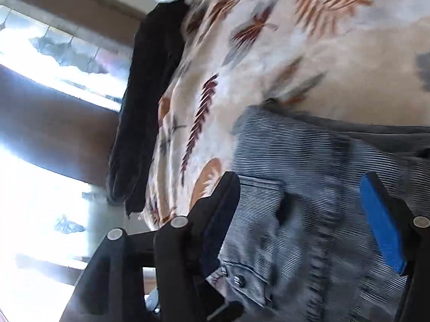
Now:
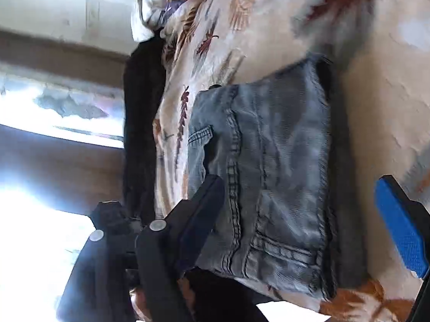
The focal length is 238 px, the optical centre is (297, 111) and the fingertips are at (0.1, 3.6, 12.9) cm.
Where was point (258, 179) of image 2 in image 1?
[357, 278]
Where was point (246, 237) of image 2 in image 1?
out of view
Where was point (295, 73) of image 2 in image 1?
out of view
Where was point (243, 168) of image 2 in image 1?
[337, 263]
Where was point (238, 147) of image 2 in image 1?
[332, 232]
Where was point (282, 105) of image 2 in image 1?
[423, 199]
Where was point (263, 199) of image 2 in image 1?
[363, 302]
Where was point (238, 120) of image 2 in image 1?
[345, 200]
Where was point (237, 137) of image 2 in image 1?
[333, 218]
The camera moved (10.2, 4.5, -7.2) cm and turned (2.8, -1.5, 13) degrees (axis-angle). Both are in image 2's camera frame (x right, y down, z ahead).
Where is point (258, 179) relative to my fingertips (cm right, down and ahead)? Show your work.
Same point in image 1: (357, 278)
Lens distortion: too large to triangulate
Depth: about 18.3 cm
Right of the camera: about -3.1 cm
Down from the camera: about 5.4 cm
From the fingertips = (right, down, depth) - fingertips = (-3.1, 5.4, 18.3) - (0.1, 3.6, 12.9) = (-3.2, 1.8, 5.4) cm
Would closing now pinch that exact spot? no
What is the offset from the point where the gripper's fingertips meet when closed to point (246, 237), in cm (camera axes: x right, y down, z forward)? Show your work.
Same point in image 1: out of view, so can't triangulate
Depth: about 17.8 cm
Right of the camera: about -4.3 cm
Down from the camera: about 10.6 cm
From the fingertips = (right, down, depth) - fingertips = (-4.3, 10.6, 17.8) - (0.1, 3.6, 12.9) = (-4.4, 7.0, 4.9) cm
Would closing now pinch that exact spot? no
